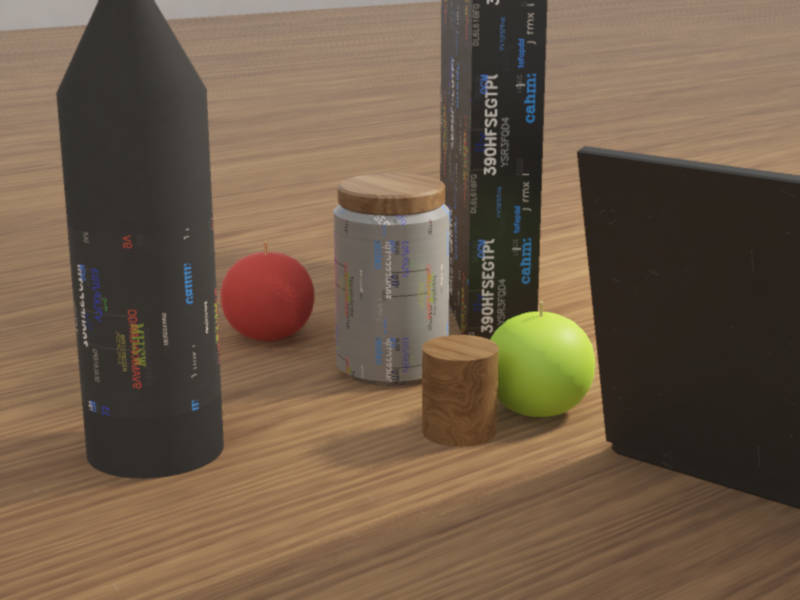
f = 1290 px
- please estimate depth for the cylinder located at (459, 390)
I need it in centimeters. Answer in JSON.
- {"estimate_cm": 82.6}
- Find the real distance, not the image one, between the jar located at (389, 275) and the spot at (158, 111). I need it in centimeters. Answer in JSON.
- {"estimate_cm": 23.8}
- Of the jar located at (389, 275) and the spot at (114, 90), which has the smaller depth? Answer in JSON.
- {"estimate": "spot at (114, 90)"}
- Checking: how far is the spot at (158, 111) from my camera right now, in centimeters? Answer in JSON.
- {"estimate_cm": 73.1}
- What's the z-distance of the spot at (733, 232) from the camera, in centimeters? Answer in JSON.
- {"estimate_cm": 69.0}
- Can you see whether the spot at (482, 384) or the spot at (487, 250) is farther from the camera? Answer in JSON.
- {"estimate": "spot at (487, 250)"}
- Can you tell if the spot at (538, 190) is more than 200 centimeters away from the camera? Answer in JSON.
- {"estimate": false}
